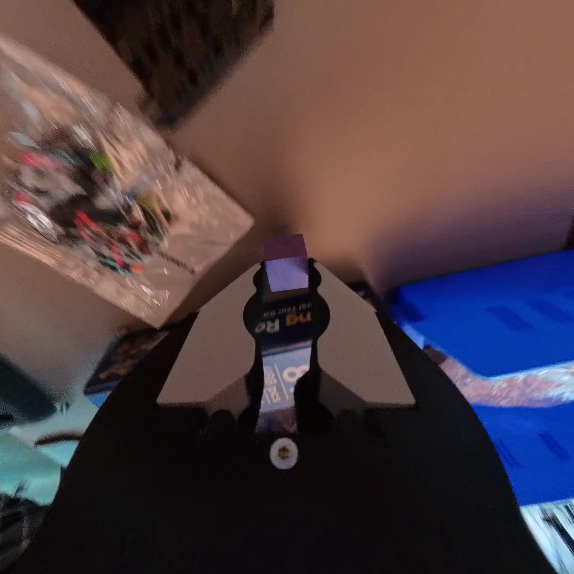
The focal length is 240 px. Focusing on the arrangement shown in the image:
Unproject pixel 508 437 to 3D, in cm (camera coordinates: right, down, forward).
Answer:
(23.7, 16.1, 25.8)

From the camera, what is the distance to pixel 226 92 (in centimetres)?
13.3

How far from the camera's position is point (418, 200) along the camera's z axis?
17.2 centimetres

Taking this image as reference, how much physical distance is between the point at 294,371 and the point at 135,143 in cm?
17.2

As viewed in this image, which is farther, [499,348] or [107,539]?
[499,348]

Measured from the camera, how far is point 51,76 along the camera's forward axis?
0.12 meters

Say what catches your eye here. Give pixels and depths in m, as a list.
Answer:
- purple cube (287, 275): 0.145 m

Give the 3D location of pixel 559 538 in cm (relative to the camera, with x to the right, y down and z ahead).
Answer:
(257.7, 237.6, 227.7)

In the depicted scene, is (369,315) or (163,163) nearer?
(369,315)

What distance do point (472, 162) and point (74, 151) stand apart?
0.24 meters

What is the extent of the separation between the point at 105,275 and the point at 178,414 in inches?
6.74

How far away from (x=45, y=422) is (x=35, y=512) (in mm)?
129

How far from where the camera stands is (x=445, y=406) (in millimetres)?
62

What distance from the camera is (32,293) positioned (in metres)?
0.19

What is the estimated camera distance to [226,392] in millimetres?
65

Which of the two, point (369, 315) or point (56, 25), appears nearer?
point (369, 315)

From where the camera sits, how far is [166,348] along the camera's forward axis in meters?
0.08

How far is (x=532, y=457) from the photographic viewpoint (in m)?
0.24
